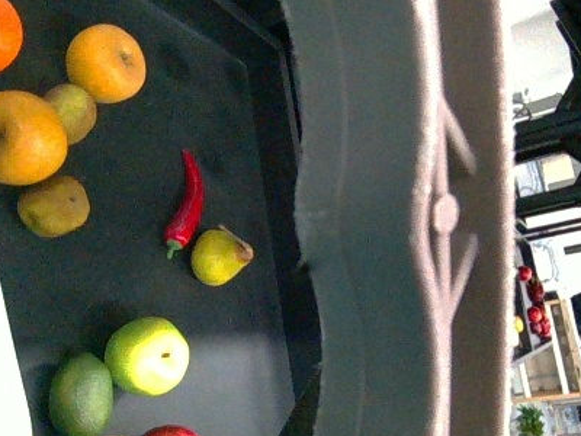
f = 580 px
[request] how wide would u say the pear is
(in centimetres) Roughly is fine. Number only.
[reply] 8
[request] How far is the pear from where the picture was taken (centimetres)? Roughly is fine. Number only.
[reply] 74
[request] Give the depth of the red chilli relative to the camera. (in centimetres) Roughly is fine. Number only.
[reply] 75
